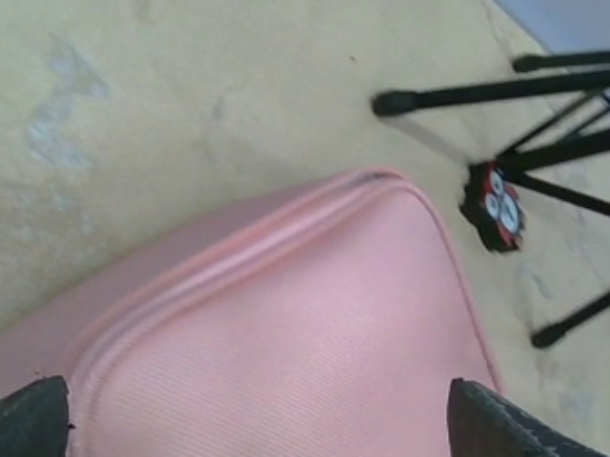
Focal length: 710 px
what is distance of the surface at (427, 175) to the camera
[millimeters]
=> 516 mm.
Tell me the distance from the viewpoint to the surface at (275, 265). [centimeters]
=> 25.0 cm.
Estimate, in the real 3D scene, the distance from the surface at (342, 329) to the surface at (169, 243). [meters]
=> ~0.072 m
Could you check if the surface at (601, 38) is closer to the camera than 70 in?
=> Yep.
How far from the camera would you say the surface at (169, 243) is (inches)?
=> 10.5 in.
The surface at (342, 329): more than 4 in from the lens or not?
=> Yep.
